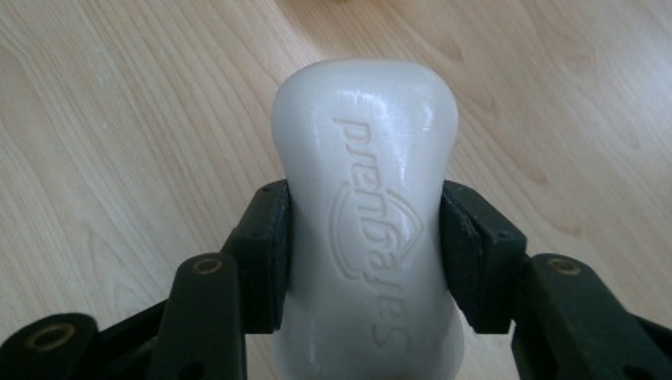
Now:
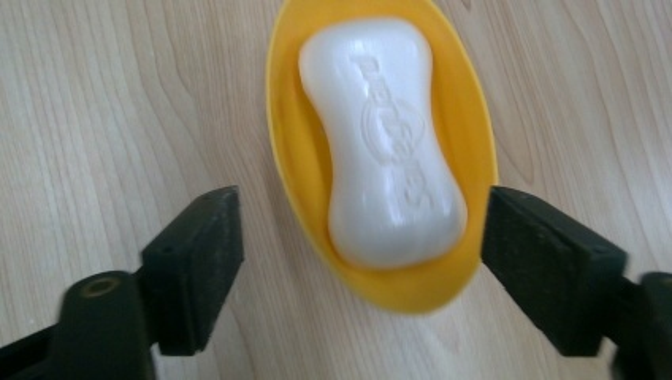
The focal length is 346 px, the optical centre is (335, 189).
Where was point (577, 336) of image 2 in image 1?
on the gripper
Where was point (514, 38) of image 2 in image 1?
out of view
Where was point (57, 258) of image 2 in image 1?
[111, 76]
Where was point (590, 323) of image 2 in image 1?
on the gripper
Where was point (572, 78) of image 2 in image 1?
out of view
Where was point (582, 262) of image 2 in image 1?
on the gripper
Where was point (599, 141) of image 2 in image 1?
out of view
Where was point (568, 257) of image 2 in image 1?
on the gripper
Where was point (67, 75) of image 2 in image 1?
out of view
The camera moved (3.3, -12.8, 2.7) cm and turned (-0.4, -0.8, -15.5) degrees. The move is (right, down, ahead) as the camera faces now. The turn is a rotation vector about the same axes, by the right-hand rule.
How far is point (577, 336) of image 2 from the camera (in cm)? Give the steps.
Match in image 1: it moves with the camera, so can't triangulate
Depth ≈ 6.9 cm
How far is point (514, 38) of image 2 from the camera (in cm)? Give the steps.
Match in image 1: out of view, so can't triangulate
Depth ≈ 18.6 cm
